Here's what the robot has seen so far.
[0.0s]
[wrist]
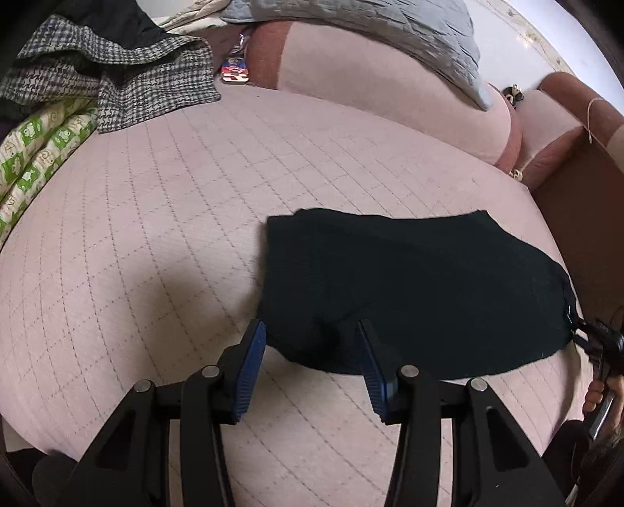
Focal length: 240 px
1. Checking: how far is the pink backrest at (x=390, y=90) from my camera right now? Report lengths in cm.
Its depth is about 42.4 centimeters.
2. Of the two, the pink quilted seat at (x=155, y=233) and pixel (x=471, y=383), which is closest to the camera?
Pretty sure it's pixel (x=471, y=383).
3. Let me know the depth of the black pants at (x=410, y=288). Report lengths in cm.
20.4 centimeters or so.
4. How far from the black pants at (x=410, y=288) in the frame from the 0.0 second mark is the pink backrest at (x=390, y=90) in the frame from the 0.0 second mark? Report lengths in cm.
Around 48.0 centimeters.
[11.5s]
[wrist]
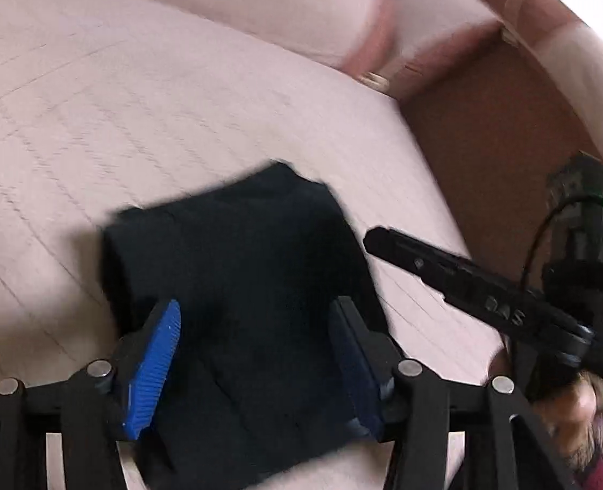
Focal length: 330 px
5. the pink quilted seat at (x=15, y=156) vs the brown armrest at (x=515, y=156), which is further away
The brown armrest is the more distant one.
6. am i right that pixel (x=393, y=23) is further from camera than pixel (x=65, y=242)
yes
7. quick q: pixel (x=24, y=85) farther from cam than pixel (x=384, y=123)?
no
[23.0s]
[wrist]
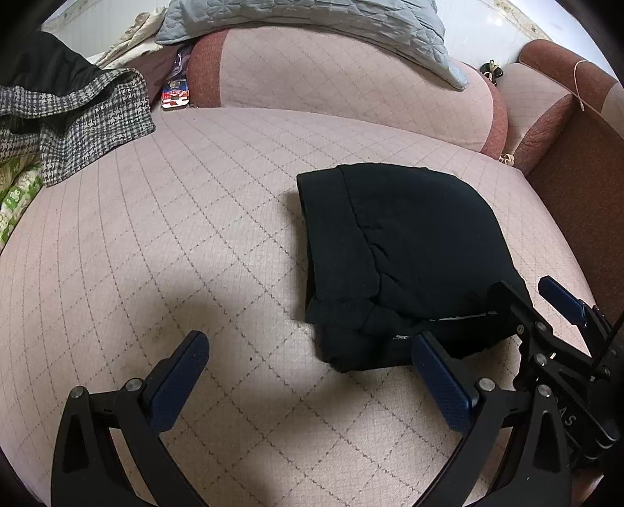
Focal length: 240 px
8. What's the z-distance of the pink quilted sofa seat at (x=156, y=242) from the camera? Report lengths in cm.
Looks like 18.3 centimeters.
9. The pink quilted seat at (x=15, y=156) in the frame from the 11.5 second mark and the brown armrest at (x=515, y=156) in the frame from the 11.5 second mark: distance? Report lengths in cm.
Looks like 76.9 centimeters.
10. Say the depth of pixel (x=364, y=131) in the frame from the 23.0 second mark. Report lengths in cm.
About 36.4 centimeters.
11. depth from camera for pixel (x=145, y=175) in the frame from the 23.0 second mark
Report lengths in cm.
23.5 centimeters from the camera.
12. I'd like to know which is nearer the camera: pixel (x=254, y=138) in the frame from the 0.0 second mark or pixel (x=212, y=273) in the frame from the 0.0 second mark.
Looks like pixel (x=212, y=273) in the frame from the 0.0 second mark.
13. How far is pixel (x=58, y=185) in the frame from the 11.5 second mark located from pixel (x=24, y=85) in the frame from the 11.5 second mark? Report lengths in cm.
It's about 9.7 centimeters.
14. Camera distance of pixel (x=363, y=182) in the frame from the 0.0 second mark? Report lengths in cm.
28.5 centimeters.
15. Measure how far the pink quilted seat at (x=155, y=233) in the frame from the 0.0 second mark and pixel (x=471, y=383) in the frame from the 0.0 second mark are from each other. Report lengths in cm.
It's about 24.8 centimeters.
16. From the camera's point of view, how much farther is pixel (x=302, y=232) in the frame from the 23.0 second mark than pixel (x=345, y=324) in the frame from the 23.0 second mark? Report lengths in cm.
6.8 centimeters behind.
